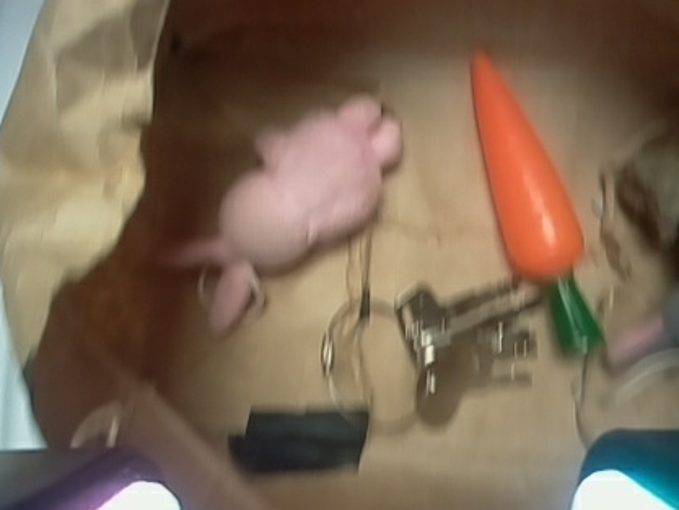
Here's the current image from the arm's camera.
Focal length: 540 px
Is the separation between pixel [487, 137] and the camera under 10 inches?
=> Yes.
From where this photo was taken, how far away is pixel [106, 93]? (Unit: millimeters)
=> Approximately 124 millimeters.
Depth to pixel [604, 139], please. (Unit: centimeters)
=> Approximately 22.6 centimeters.
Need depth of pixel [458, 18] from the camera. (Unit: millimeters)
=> Approximately 221 millimeters.
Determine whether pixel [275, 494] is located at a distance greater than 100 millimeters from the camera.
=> Yes.
